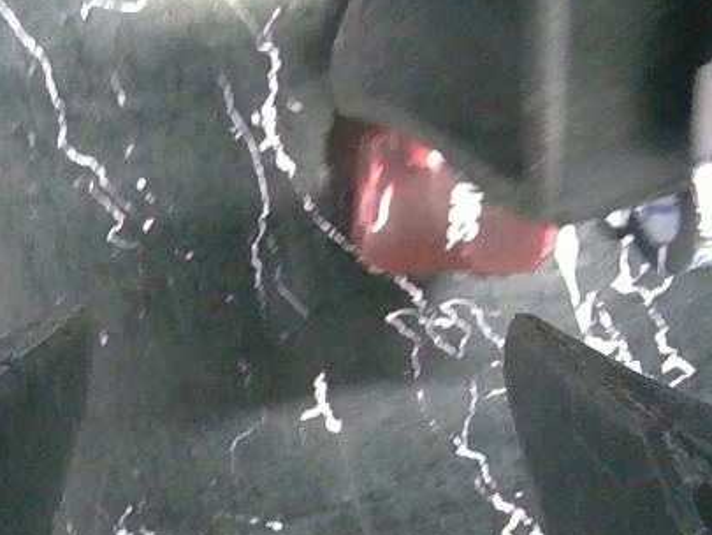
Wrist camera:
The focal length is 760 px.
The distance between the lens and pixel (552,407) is 12.5 cm.
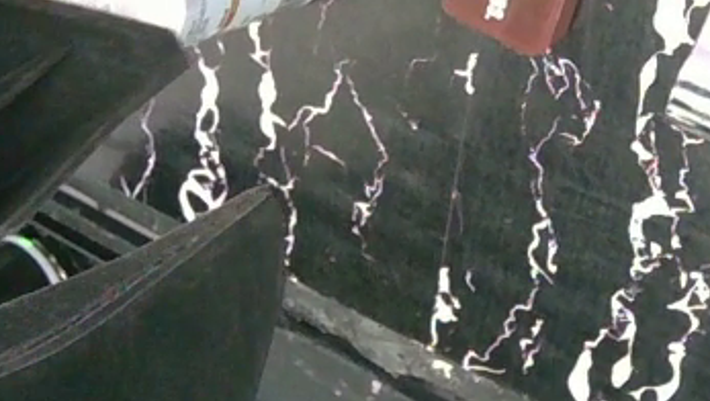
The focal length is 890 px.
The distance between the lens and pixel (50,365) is 8.9 cm.
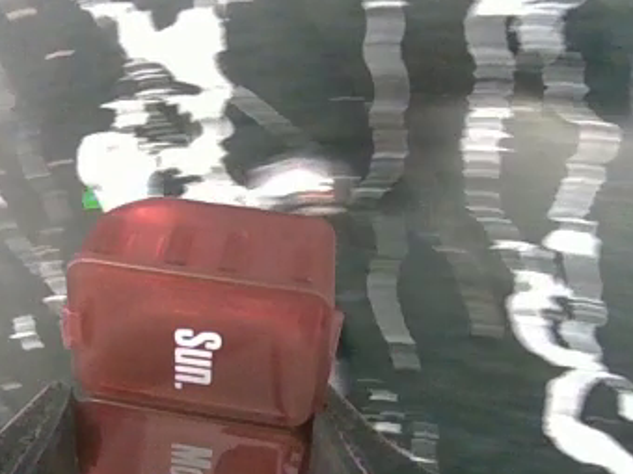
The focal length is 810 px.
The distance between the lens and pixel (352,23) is 22.4 cm.
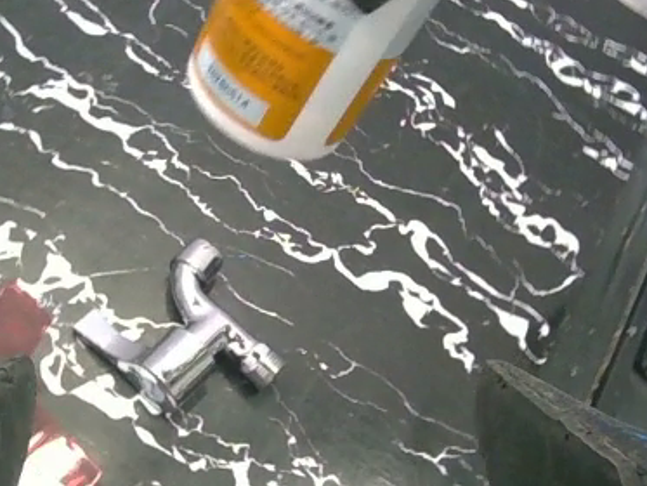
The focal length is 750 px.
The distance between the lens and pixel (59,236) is 38.0 cm.
